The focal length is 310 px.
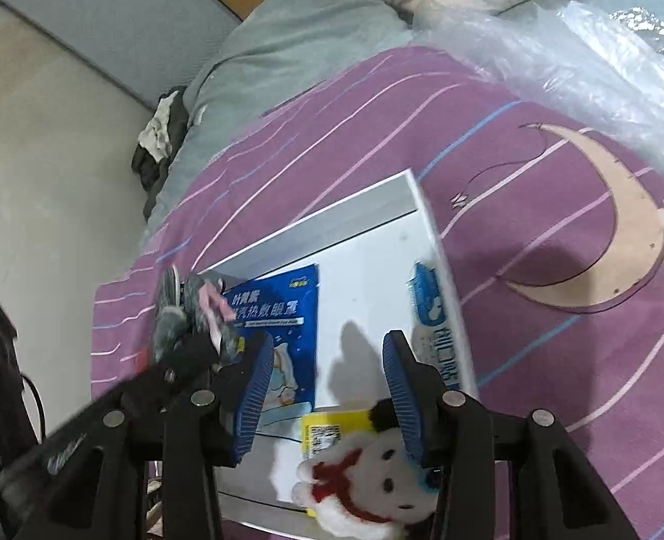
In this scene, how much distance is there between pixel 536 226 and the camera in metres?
0.132

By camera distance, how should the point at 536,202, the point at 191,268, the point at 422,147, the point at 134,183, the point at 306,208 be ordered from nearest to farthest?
the point at 536,202, the point at 422,147, the point at 306,208, the point at 191,268, the point at 134,183

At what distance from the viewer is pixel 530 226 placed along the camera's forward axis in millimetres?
135

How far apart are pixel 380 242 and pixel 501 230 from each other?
0.079m

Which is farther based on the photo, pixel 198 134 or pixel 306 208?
pixel 198 134

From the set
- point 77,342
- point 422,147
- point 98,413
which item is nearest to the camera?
point 98,413

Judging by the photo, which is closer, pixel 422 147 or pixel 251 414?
pixel 251 414

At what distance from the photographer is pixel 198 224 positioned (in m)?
0.299

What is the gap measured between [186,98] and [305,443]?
2.774 ft

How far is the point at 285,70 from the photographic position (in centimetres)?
44.8

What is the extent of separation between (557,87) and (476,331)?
7.81 inches

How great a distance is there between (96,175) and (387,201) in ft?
2.496

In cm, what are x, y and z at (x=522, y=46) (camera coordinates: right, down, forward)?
(17.8, -20.3, 19.1)

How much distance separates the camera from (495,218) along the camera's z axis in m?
0.149

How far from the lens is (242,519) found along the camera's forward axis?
17.1cm

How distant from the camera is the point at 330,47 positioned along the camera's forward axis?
1.391 ft

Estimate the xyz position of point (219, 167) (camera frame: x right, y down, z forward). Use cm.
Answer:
(-12.2, -11.1, 31.1)

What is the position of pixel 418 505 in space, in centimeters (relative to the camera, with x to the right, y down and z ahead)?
(3.4, 9.1, 9.1)

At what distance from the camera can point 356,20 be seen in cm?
41.6

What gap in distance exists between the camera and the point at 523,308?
13.1cm

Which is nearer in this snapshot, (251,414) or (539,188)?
(251,414)

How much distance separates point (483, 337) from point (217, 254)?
8.81 inches

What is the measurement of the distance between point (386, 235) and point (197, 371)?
138mm
